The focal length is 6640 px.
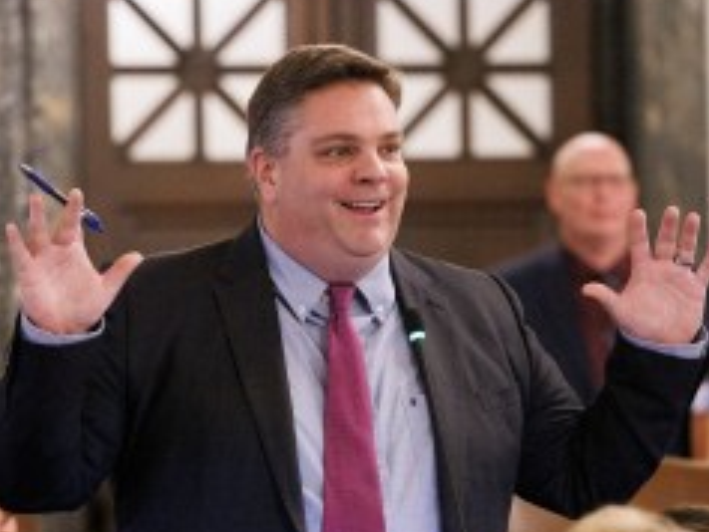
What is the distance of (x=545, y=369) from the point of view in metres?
8.53

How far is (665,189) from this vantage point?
17.4 metres

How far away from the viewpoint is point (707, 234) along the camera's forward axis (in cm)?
1768

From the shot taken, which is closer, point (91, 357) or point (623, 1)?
point (91, 357)

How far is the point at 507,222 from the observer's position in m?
17.5

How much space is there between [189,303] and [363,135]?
30 centimetres

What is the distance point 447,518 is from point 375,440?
14 cm

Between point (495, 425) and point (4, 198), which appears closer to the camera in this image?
point (495, 425)

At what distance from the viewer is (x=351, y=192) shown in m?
8.09

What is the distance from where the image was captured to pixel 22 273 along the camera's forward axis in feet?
24.4

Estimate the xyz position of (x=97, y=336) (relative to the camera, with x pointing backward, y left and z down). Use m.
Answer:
(-7.64, 0.30, 0.08)

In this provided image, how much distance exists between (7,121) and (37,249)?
914 cm

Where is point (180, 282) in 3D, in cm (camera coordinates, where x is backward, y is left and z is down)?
(-822, 21, 2)

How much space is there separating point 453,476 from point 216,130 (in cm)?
915

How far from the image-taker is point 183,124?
17.1 meters

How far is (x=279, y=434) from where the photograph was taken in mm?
7951

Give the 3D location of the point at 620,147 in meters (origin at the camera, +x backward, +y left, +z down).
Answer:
(-16.65, -0.67, -0.30)

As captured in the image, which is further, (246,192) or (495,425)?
(246,192)

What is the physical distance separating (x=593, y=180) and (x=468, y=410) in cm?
748

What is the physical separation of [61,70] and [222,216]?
67 cm

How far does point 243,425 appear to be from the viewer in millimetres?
7978
